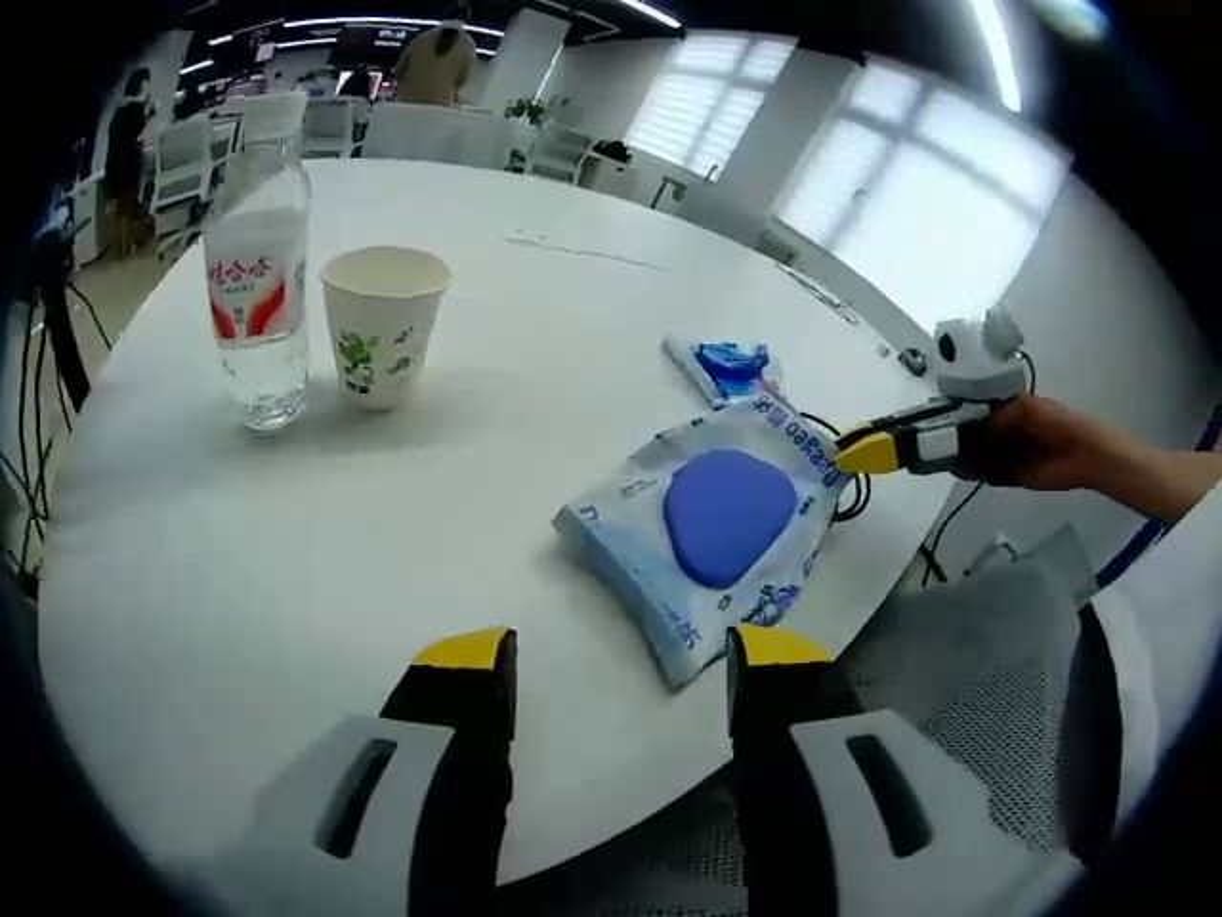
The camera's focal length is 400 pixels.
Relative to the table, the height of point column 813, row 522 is 3.0 cm.
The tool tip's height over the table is 5.8 cm.
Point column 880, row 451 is 8.6 cm above the table.
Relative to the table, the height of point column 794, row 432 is 5.0 cm.
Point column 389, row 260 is 7.5 cm above the table.
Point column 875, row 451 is 8.3 cm above the table.
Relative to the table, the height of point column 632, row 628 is 0.0 cm.
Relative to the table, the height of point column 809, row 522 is 3.0 cm.
